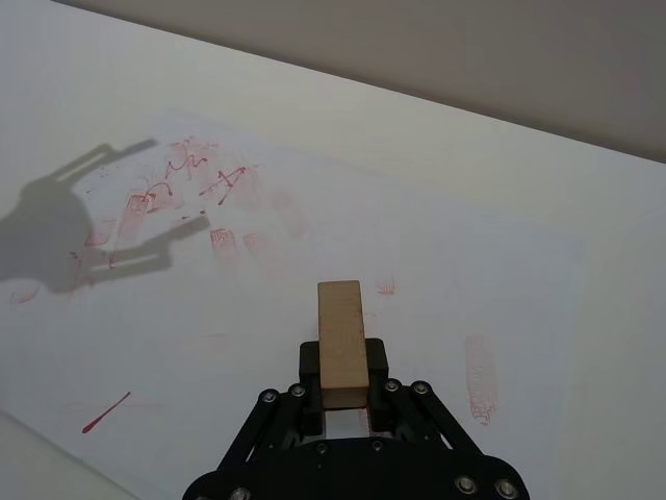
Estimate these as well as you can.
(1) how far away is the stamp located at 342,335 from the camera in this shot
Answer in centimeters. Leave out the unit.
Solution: 15.9
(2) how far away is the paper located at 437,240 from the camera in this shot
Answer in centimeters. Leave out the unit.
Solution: 21.6
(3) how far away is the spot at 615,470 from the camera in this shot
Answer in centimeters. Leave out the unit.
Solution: 16.0
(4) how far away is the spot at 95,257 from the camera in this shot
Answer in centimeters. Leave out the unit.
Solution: 21.8
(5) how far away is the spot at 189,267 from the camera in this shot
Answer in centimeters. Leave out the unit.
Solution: 21.3
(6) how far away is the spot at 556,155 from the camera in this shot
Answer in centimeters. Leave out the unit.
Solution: 25.0
